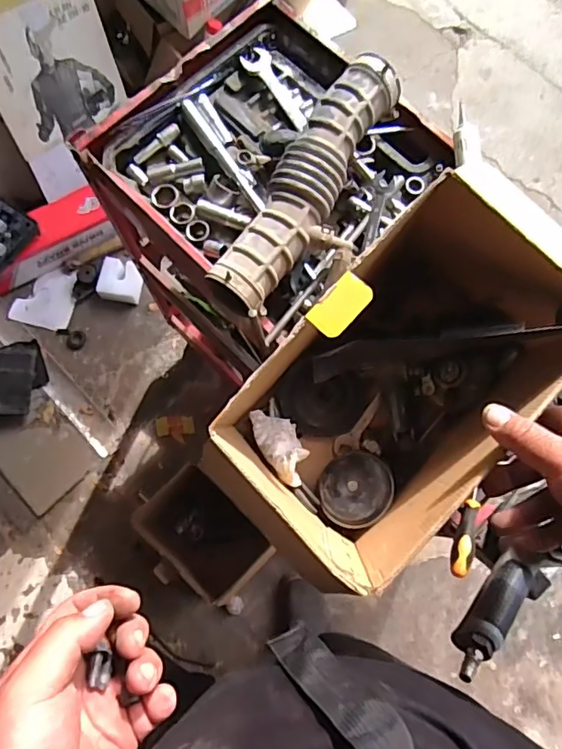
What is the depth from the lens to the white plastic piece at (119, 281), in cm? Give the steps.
Edge pixels: (98, 276), (143, 284)
True size across the view ≈ 12.6 cm
Apparent size = sqrt((143 - 98)^2 + (284 - 276)^2) = 46 px
Focal length ≈ 540 px
Depth = focal length * true size / apparent size = 540 * 12.6 / 46 = 147.9 cm
